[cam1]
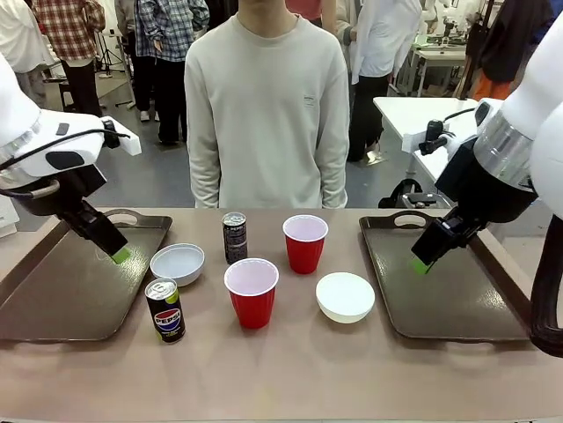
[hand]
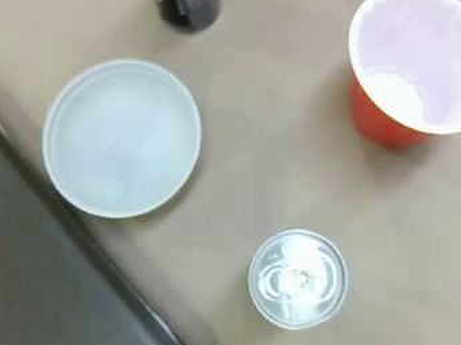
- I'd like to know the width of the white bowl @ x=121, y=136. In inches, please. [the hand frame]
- About 5 inches
